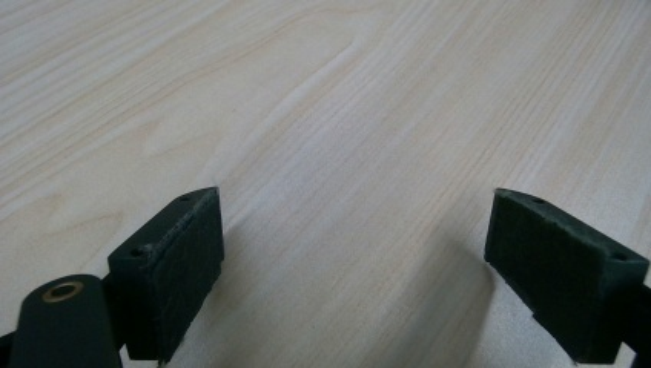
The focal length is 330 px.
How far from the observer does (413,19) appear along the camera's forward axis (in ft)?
0.507

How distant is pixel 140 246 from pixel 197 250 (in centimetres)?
1.5

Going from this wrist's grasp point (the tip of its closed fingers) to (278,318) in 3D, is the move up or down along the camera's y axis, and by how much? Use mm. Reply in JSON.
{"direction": "down", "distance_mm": 31}

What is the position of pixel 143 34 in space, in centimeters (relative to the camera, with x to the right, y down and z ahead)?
(-8.0, -6.6, 14.5)

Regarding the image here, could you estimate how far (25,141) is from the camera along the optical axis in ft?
0.389

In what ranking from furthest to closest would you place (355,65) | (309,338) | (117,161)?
(355,65)
(117,161)
(309,338)

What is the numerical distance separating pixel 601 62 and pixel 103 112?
208 mm

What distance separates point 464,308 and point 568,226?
0.042 meters

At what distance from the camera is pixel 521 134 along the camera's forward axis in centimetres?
12.6

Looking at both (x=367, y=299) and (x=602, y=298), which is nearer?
(x=602, y=298)

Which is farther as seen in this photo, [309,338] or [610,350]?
[309,338]

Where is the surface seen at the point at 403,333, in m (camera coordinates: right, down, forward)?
(0.022, 0.042, 0.094)

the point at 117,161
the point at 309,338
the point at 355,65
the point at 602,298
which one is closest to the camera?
the point at 602,298

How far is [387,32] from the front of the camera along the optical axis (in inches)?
5.89

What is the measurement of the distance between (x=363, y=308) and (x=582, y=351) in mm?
51

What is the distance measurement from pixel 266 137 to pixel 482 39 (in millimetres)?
108

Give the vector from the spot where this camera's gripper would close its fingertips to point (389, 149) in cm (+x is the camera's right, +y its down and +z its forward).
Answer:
(1.3, -2.0, 0.8)

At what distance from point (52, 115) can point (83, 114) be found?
0.011 meters

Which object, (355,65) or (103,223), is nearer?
(103,223)

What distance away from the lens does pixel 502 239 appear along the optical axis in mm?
85

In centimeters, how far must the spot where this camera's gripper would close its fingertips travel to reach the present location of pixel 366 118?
3.6

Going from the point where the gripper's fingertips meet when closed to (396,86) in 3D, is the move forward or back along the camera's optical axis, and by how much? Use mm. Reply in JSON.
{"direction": "forward", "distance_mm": 21}

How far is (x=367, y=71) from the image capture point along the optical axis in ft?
0.455

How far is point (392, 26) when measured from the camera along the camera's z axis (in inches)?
5.97

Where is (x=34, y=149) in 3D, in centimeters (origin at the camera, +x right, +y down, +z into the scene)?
(-10.3, -1.2, 11.7)

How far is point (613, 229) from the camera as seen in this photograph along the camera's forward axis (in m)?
0.110

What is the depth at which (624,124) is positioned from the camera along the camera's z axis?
0.130m
